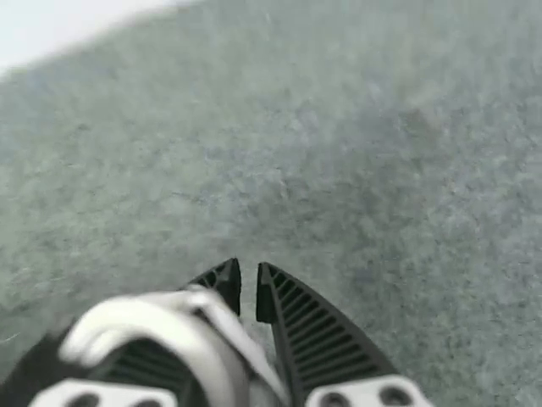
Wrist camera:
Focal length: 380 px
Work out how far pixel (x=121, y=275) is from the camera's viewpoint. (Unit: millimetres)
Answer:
roughly 273 mm
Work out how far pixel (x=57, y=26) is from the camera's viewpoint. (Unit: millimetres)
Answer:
roughly 342 mm
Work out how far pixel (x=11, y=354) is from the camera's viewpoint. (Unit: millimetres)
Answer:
roughly 259 mm
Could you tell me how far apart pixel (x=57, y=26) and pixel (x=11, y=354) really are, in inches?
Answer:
roughly 10.8 in
